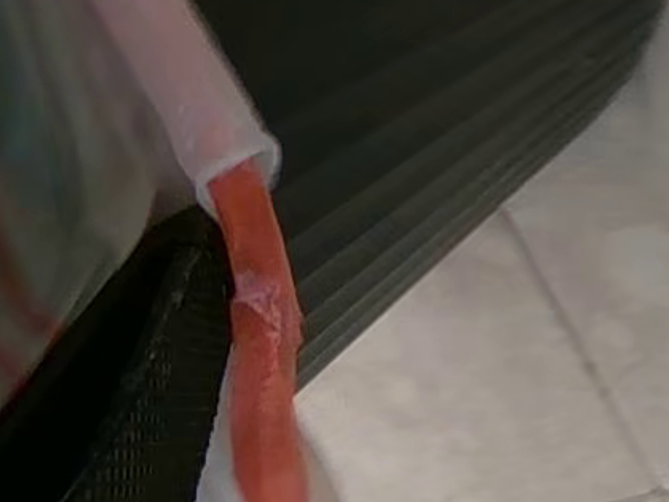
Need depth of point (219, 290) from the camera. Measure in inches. ~4.2 inches.
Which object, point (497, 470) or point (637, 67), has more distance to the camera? Point (497, 470).
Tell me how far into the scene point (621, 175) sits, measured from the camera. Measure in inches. ~13.3 inches.
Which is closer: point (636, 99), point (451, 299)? Point (636, 99).
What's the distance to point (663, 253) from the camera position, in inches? ~13.3 inches.
